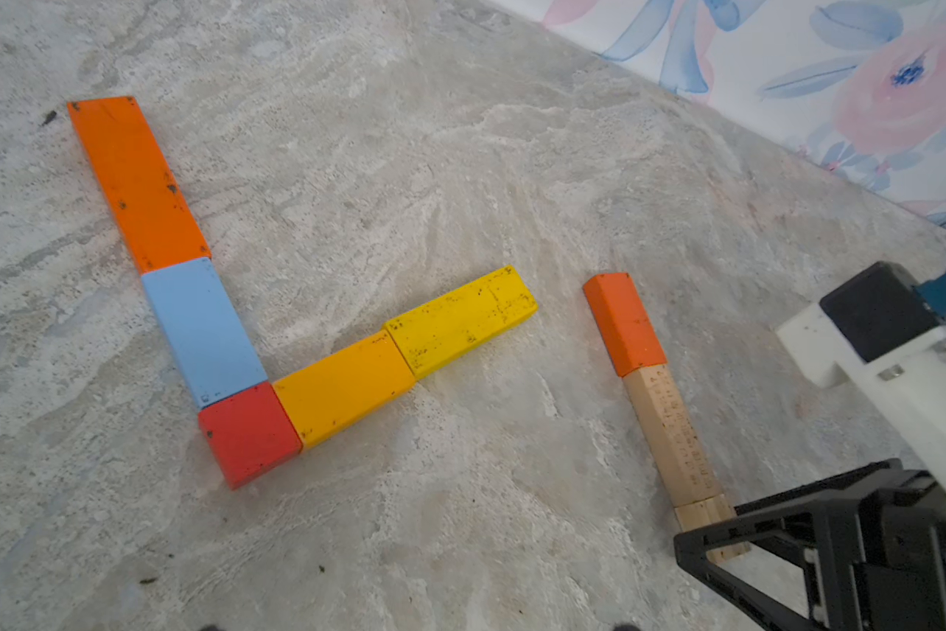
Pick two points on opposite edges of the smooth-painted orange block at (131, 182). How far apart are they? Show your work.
Physical size: about 2.9 cm
Edge pixels: (105, 196), (167, 165)
Apparent size = sqrt((167 - 105)^2 + (196 - 165)^2) = 69 px
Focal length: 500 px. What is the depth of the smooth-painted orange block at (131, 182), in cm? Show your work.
Distance = focal length * physical size / apparent size = 500 * 2.9 / 69 = 21.0 cm
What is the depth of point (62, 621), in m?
0.165
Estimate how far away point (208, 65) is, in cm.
27.7
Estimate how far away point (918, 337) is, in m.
0.183
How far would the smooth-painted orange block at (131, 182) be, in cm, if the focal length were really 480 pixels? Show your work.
Distance = focal length * physical size / apparent size = 480 * 2.9 / 69 = 20.2 cm
